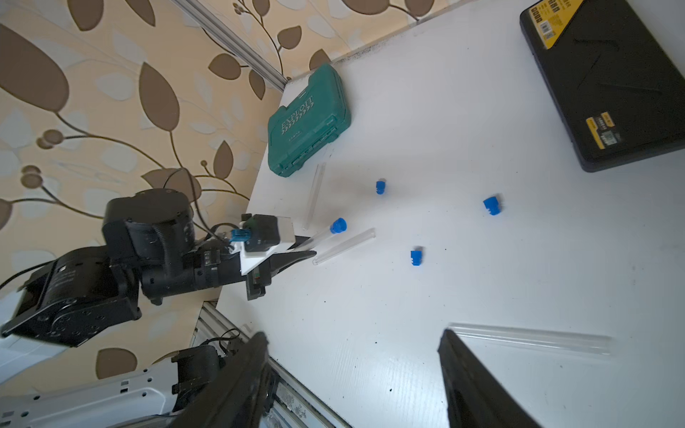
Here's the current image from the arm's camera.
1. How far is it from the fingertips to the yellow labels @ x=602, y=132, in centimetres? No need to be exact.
34 centimetres
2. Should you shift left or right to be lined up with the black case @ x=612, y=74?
Right
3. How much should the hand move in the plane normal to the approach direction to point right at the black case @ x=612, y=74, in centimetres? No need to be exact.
Right: 29 centimetres, then up: 9 centimetres
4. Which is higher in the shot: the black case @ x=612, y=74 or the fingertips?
The black case @ x=612, y=74
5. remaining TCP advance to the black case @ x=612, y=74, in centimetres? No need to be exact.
24 centimetres
